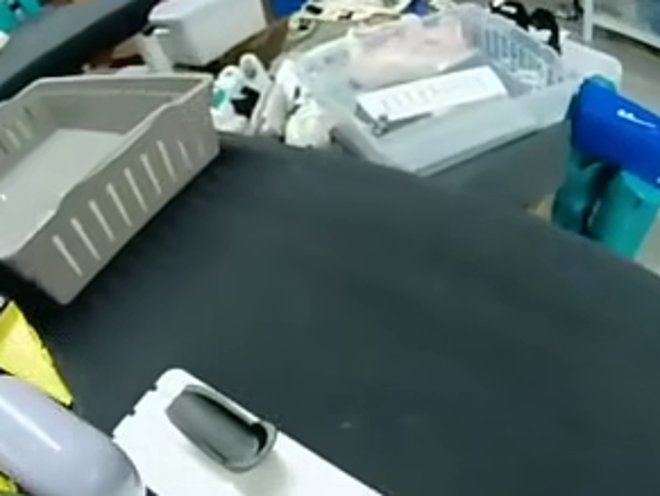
Input: Pixel column 275, row 334: less than 20 in from camera?
Output: Yes
Input: What's the z-distance of pixel column 17, row 161 from the camera?
Output: 21.4 in
Input: Checking: how far is pixel column 28, row 488 from my camera right now?
Output: 3.4 in
